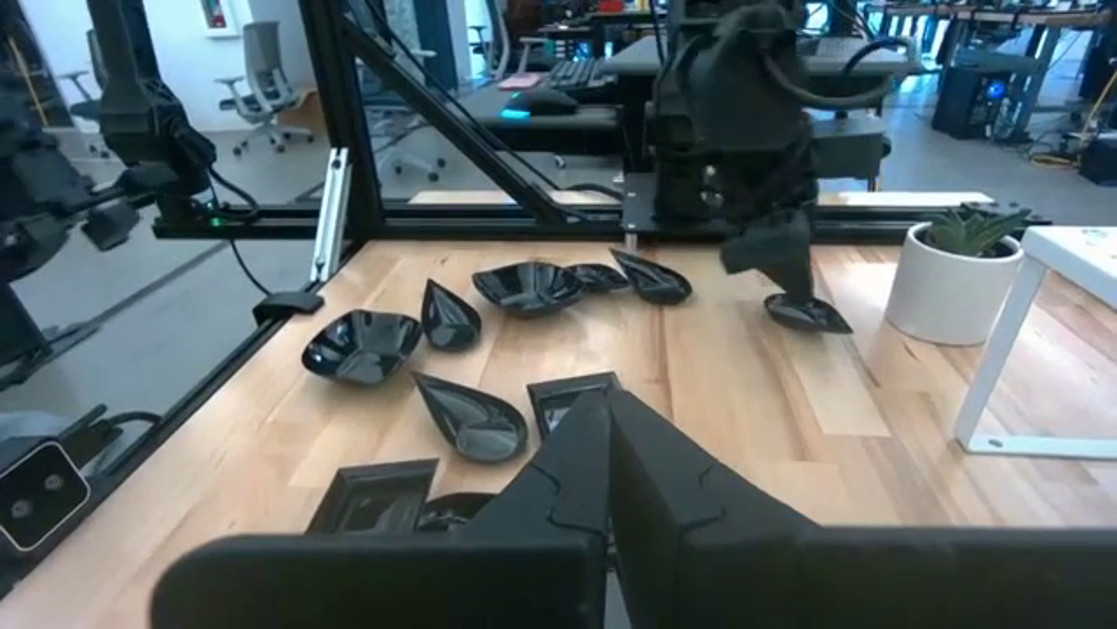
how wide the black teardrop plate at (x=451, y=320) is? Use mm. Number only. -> 47
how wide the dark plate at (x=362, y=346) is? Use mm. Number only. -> 75
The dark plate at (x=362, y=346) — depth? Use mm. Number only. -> 427
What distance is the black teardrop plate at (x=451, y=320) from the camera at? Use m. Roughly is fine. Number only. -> 0.47
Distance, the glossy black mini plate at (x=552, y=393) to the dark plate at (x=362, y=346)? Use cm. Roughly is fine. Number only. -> 15
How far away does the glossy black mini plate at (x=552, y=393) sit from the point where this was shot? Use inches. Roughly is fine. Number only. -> 15
